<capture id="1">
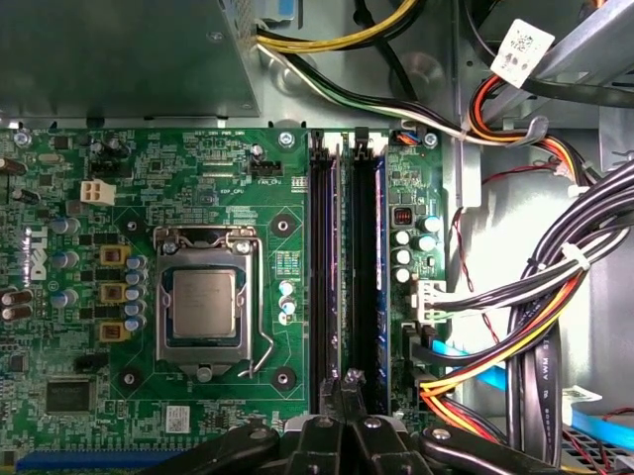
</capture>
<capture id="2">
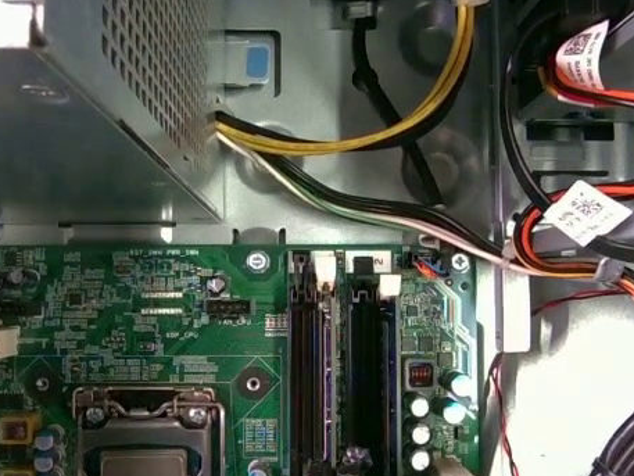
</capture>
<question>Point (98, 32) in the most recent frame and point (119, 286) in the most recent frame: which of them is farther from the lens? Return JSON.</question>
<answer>{"result": "point (119, 286) in the most recent frame"}</answer>
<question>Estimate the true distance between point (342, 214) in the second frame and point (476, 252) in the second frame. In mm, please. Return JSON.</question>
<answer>{"result_mm": 48}</answer>
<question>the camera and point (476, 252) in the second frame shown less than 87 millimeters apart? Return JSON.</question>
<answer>{"result": false}</answer>
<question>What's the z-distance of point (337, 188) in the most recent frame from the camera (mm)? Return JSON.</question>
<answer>{"result_mm": 210}</answer>
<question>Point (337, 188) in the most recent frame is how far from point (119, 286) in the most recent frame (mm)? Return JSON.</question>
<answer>{"result_mm": 88}</answer>
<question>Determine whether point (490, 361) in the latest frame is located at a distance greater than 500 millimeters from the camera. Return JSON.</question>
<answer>{"result": false}</answer>
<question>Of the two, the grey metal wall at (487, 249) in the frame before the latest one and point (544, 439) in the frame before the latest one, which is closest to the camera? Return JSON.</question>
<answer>{"result": "point (544, 439) in the frame before the latest one"}</answer>
